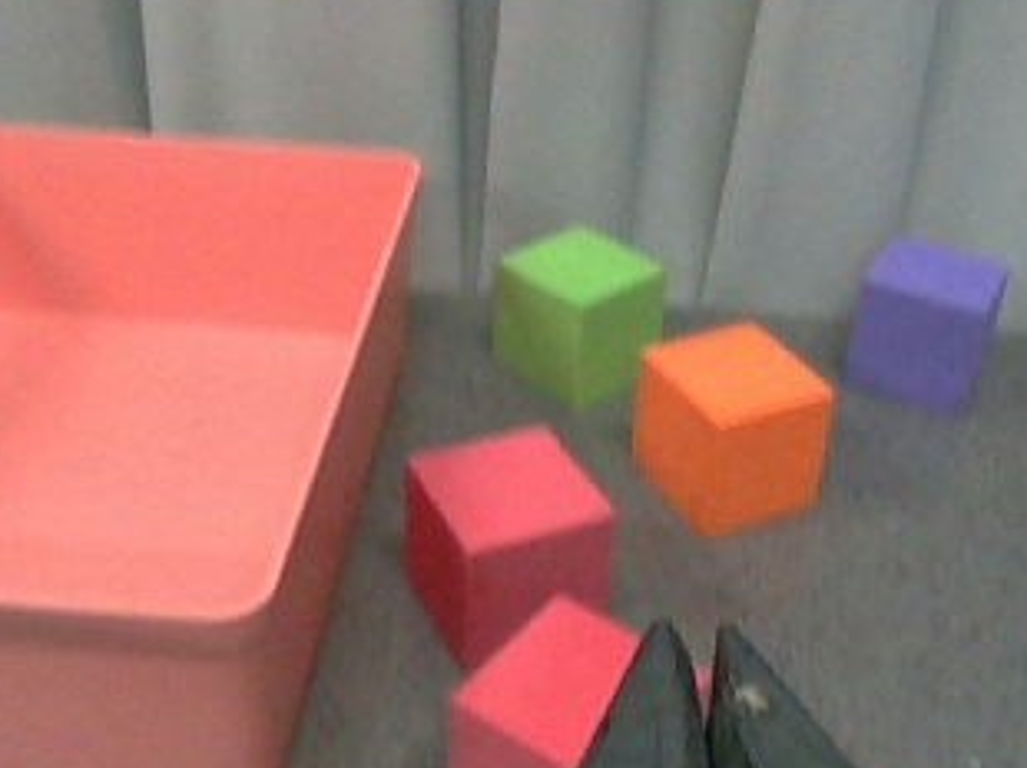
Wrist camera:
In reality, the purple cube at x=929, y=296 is 0.064 metres wide.
